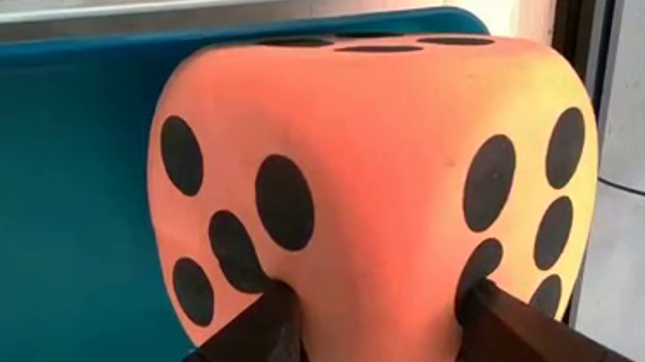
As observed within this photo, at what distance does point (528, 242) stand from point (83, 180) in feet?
0.418

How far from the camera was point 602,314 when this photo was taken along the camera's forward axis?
5.791 feet

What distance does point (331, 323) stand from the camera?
0.093 m

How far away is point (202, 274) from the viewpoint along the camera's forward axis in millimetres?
119

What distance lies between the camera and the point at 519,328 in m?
0.080

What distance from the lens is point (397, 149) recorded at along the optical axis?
8.5cm

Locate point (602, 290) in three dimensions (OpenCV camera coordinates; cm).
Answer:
(88.0, 34.5, 172.7)

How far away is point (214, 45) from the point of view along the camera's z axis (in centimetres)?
11.9

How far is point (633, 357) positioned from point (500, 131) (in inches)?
87.63

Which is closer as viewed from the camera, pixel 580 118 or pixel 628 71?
pixel 580 118

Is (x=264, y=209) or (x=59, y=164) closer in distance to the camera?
(x=264, y=209)

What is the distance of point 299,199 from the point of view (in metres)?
0.092

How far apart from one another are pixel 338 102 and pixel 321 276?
0.093 ft

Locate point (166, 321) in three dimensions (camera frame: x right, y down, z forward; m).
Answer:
(-0.054, 0.049, 0.191)

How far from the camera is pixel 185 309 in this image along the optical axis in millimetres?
129

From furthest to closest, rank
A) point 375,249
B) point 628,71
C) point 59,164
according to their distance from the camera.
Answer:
point 628,71 → point 59,164 → point 375,249

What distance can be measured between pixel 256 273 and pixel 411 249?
0.109ft

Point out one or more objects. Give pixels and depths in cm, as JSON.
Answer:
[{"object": "orange dotted die", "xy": [373, 221], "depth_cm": 8.5}]
